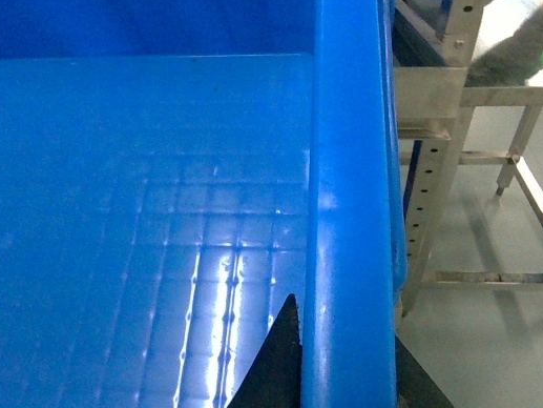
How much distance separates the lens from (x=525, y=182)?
1.245 meters

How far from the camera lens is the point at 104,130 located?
0.289m

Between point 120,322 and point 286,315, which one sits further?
point 120,322

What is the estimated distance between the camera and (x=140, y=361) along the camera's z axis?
0.738 feet

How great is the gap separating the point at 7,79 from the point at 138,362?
0.238 m

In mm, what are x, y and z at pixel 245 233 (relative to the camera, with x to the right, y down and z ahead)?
(-16, 18, 253)

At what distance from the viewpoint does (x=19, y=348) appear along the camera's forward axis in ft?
0.782

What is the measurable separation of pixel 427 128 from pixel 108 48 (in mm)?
521

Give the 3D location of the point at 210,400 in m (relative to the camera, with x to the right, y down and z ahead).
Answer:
(-0.031, 0.102, 0.217)

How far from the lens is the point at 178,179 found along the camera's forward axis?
268mm

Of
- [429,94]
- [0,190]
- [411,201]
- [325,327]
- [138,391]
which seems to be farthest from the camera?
[411,201]

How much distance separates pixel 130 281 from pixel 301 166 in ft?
0.432

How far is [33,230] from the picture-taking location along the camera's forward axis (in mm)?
263

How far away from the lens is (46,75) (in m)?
0.317

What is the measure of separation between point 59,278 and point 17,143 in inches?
4.41

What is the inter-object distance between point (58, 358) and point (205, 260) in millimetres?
95

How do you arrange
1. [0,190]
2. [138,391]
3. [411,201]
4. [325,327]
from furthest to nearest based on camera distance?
[411,201] → [0,190] → [138,391] → [325,327]

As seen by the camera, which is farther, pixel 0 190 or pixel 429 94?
pixel 429 94

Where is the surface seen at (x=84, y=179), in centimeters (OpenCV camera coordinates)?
(-12.1, -1.6, 27.5)

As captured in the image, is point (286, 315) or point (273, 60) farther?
point (273, 60)

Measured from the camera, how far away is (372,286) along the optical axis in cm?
7.3

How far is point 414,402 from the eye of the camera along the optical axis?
64mm

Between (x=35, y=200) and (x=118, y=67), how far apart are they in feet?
0.359
